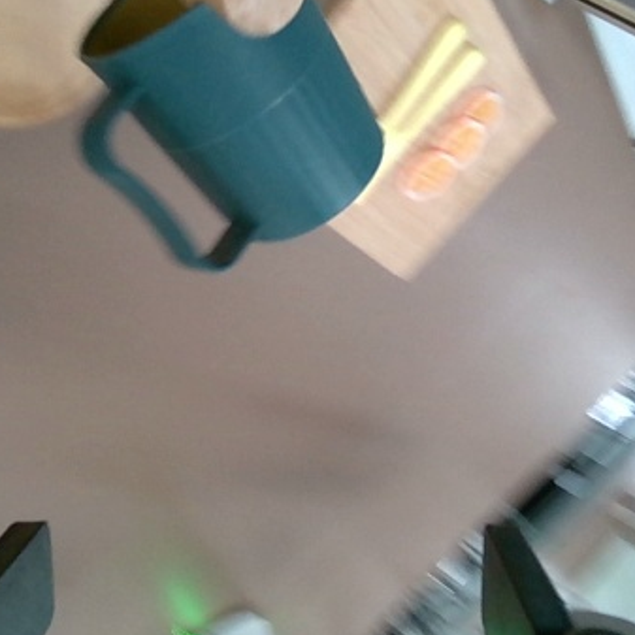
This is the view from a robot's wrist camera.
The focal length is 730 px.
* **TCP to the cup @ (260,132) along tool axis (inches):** 3.1
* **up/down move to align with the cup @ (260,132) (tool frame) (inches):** up by 4.2
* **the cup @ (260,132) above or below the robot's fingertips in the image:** above
